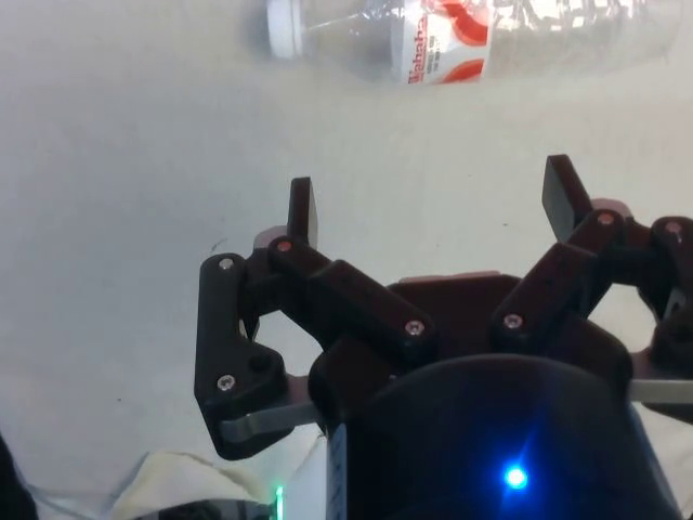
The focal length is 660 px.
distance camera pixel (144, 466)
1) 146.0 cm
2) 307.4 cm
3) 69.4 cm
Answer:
3
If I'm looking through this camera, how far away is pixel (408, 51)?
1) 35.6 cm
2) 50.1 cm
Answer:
1
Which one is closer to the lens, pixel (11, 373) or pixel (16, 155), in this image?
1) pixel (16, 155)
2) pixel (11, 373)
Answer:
1
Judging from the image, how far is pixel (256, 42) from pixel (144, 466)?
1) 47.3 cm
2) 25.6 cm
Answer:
1
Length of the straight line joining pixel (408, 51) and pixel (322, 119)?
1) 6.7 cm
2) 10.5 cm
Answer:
2
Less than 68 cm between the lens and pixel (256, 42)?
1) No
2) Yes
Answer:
2
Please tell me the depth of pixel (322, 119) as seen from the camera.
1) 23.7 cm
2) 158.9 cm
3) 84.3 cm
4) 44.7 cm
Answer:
4
